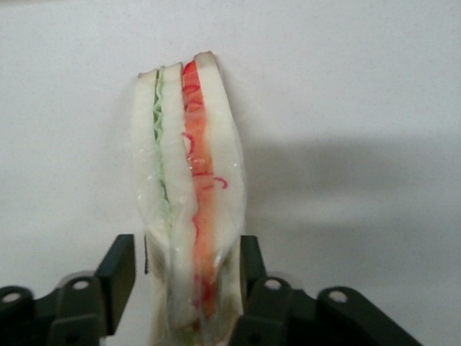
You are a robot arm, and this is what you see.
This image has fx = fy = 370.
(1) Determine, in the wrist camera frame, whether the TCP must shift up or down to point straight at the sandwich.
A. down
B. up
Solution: B
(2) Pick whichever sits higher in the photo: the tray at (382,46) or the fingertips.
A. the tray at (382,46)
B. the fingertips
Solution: A
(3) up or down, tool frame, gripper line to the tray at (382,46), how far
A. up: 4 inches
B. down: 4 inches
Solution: A
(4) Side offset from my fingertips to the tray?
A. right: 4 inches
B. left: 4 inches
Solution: A
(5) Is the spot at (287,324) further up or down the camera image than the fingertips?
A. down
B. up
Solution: A
